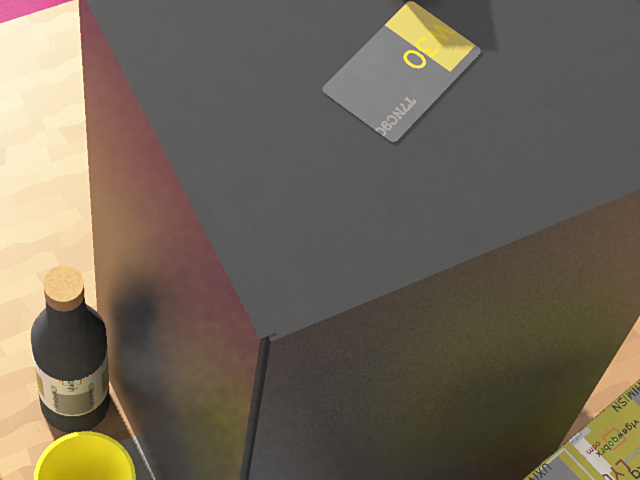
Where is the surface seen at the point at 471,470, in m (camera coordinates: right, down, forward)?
(0.121, 0.184, 1.328)

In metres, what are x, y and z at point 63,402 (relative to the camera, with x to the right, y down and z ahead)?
(-0.211, 0.134, 1.369)

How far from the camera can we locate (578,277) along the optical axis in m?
1.03

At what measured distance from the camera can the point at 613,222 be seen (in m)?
0.97

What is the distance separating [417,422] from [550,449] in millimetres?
288

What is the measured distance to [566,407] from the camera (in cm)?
129.7

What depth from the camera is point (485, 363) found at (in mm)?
1096

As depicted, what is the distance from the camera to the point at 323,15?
3.219 feet

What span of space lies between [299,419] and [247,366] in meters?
0.10

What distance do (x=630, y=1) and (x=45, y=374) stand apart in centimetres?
57.8

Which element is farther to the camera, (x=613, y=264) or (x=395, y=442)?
(x=395, y=442)

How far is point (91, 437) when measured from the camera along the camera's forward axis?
131.6cm

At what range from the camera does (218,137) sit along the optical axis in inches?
36.83

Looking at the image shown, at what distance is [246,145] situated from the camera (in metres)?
0.94

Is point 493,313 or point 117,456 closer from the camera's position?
point 493,313

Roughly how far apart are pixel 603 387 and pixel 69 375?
48.7 centimetres

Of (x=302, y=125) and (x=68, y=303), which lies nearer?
(x=302, y=125)
